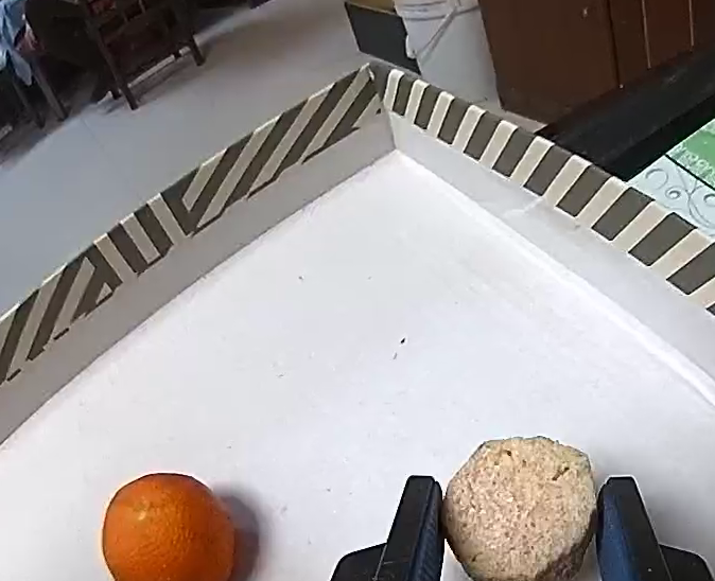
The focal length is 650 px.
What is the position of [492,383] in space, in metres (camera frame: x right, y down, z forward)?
(0.033, 0.023, 0.156)

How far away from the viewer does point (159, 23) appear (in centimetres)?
277.3

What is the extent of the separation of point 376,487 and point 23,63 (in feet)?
11.578

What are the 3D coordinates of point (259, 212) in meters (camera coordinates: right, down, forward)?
(-0.033, -0.026, 0.214)

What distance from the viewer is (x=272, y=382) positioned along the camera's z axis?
17.9 centimetres

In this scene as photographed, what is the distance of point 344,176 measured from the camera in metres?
0.225

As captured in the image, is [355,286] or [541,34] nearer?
[355,286]

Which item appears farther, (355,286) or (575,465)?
(355,286)

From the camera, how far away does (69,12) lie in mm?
2476

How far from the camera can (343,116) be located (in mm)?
211

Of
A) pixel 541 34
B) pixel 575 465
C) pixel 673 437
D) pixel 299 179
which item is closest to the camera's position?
pixel 575 465

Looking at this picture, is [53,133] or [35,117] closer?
[53,133]

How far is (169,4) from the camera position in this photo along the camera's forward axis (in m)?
2.782

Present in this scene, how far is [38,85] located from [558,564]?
364.4 centimetres

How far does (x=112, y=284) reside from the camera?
19.7 centimetres

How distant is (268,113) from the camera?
214.6 cm

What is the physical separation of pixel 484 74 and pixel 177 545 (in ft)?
5.628

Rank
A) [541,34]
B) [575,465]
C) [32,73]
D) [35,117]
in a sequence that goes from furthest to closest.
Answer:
[35,117], [32,73], [541,34], [575,465]

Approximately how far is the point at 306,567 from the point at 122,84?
2.978 m

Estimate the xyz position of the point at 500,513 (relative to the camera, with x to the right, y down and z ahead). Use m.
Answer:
(0.024, 0.039, 0.107)

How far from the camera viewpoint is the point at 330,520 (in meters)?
0.147

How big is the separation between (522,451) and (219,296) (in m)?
0.124

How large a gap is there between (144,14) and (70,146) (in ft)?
2.183
